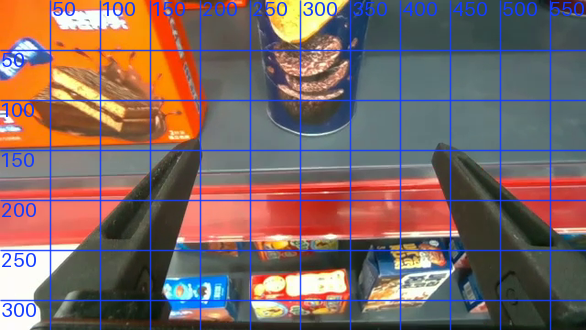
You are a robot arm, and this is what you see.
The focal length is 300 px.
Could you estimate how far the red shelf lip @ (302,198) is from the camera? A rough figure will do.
Around 19 centimetres.
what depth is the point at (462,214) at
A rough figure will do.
Around 10 centimetres.
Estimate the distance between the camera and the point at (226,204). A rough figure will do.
Around 20 centimetres.
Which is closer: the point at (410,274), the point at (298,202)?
The point at (298,202).
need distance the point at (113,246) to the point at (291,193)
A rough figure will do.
Around 13 centimetres.
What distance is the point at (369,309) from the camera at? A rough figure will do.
Around 48 centimetres.
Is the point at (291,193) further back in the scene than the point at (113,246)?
Yes.
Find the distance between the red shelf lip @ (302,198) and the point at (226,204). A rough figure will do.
Around 5 centimetres.
